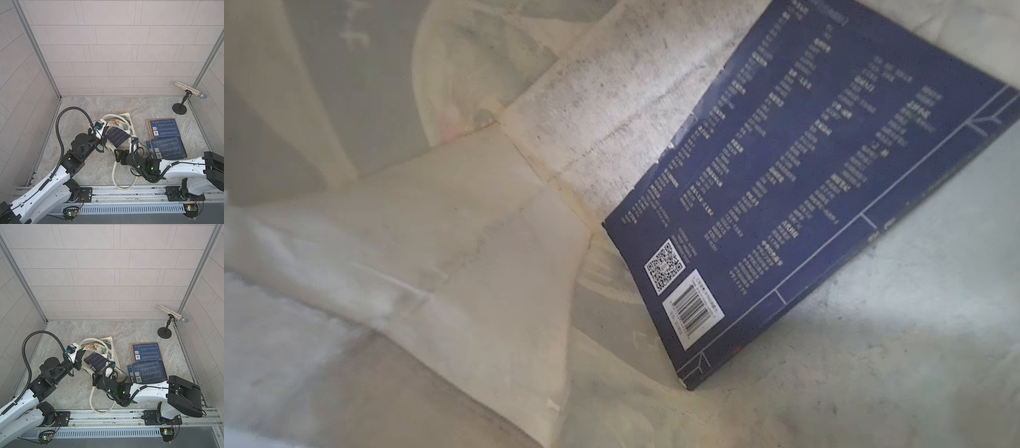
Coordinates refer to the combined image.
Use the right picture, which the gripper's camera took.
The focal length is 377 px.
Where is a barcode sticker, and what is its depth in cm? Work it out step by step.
Location: (694, 310)
Opposite edges: (677, 287), (705, 332)
Apparent size = √((705 - 677)² + (332 - 287)²) = 53 px
True size ≈ 2.7 cm
Distance from the camera = focal length × true size / apparent size = 377 × 2.7 / 53 = 19.2 cm
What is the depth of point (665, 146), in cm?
21.7
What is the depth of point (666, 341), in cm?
20.4
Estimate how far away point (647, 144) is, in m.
0.22
